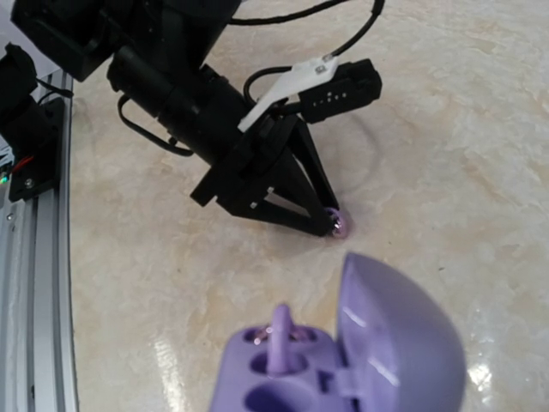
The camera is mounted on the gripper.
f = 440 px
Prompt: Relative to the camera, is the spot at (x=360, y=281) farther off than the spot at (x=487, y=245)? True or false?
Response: false

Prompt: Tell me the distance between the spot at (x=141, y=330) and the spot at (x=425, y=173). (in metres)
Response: roughly 0.274 metres

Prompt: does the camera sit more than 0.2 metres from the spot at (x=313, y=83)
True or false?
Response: true

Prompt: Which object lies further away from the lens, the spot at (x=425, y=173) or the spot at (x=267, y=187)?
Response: the spot at (x=425, y=173)

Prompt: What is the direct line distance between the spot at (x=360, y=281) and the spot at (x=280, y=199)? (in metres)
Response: roughly 0.258 metres

